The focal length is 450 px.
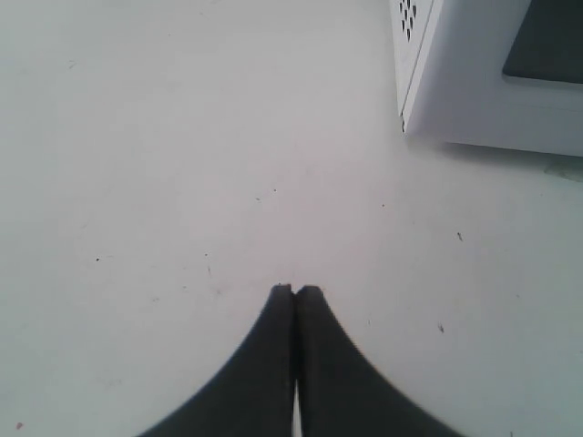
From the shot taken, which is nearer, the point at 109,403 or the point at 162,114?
the point at 109,403

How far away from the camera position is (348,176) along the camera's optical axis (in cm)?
36.3

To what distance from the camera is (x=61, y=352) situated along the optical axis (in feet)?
0.817

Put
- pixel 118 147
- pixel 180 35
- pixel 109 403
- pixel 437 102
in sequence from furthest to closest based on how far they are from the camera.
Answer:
pixel 180 35 → pixel 118 147 → pixel 437 102 → pixel 109 403

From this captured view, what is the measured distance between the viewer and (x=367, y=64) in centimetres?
50.2

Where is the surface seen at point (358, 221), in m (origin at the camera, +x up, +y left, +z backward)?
(-0.017, -0.050, -0.327)

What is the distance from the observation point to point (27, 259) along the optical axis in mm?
294

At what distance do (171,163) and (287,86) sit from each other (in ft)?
0.520

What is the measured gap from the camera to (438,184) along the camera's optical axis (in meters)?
0.357

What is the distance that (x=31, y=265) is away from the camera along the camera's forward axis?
291 millimetres

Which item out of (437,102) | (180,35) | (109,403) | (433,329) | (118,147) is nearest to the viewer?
(109,403)

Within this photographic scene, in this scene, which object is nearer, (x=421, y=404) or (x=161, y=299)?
(x=421, y=404)

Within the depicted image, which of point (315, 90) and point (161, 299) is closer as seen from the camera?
point (161, 299)

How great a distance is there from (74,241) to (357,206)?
20.1 cm

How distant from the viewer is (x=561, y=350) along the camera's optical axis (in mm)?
258

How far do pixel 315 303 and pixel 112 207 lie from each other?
26.5cm

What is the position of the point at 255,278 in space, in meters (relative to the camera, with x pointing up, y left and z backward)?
(-0.051, 0.022, -0.288)

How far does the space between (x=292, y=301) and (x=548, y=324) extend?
23.2 cm

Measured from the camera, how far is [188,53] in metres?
0.510

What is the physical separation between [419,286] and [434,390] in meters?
0.066

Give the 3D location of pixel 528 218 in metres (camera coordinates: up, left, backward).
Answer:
(-0.015, -0.176, -0.334)

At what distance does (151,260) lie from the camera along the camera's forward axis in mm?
296

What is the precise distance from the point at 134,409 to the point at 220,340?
0.179 ft
